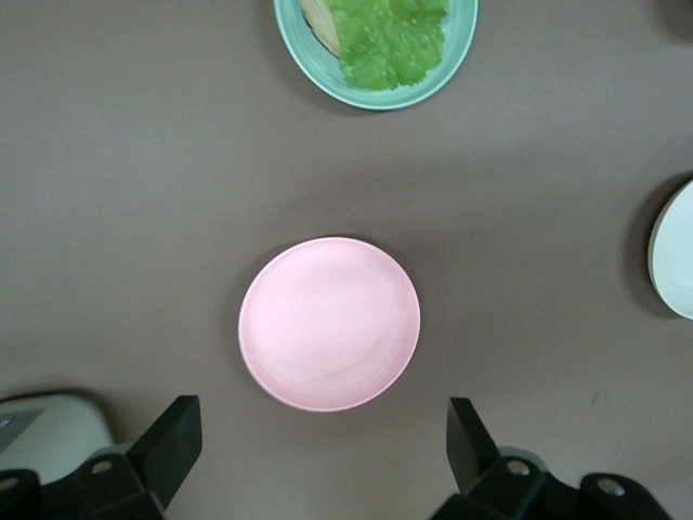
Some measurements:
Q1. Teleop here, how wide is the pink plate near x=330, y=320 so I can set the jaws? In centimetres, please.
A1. approximately 20.0 cm

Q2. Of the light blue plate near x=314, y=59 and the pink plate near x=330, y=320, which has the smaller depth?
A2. the light blue plate

